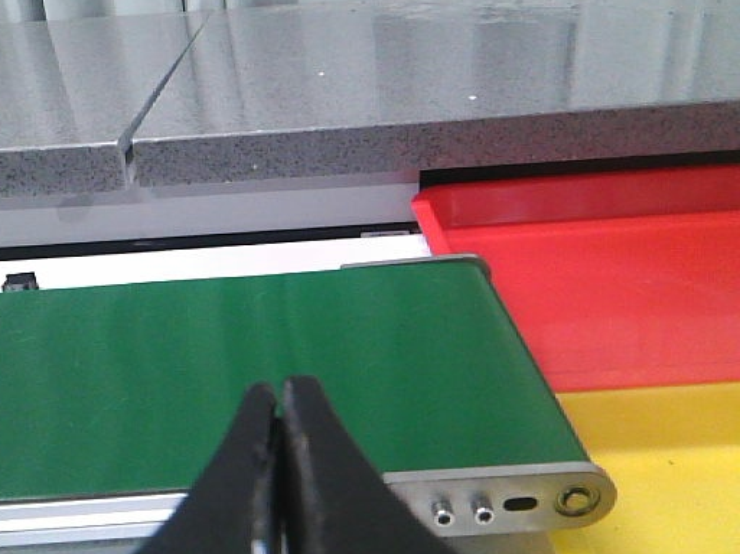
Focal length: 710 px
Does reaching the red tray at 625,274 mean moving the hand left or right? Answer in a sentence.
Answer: Relative to my fingers, the red tray at 625,274 is on my right.
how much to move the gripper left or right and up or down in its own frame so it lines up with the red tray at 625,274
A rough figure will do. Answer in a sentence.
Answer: To line the gripper up with the red tray at 625,274 in its own frame, it should move 23 centimetres right and 12 centimetres down.
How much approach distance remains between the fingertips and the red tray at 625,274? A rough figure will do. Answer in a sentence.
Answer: Counting only the direction the gripper points, the red tray at 625,274 is ahead of the jaw tips by 35 centimetres.
